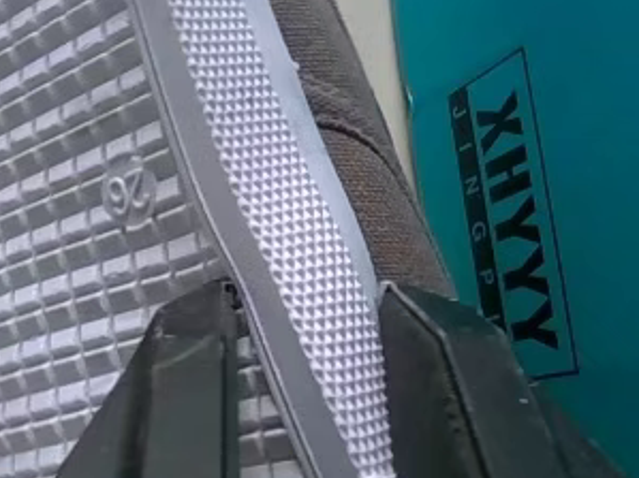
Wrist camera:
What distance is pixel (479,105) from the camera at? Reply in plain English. The camera is 7.4 inches from pixel (479,105).
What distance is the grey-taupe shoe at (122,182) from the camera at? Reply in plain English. The camera is 4.2 inches from the grey-taupe shoe at (122,182).
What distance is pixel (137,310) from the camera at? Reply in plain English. The camera is 4.2 inches from pixel (137,310).
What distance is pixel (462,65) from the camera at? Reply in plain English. The camera is 7.7 inches from pixel (462,65).
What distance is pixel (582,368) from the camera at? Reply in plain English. The camera is 6.2 inches from pixel (582,368).
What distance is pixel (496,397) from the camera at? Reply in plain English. The camera is 3.0 inches from pixel (496,397).
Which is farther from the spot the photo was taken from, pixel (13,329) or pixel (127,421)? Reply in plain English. I think pixel (13,329).
